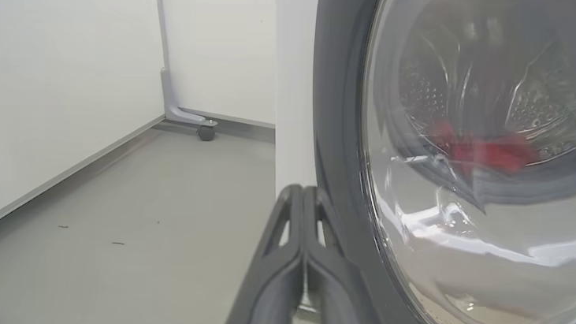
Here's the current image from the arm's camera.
**Question:** I want to know how far the surface at (258, 61) is from the camera. Use centimetres. Just the number.
**Answer:** 102.6

**Question:** Report the depth value at the surface at (89, 56). Use centimetres. Just the number.
**Answer:** 90.7

**Question:** Which is nearer to the camera, would you say: the surface at (238, 153) or the surface at (180, 299)?
**Answer:** surface at (180, 299)

**Question:** Estimate how far from the lens the surface at (117, 316) is. Use centimetres. Just the number.
**Answer:** 64.8

**Question:** Can you tell how far the surface at (216, 195) is from the camera in centimetres? Just the number.
**Answer:** 92.6

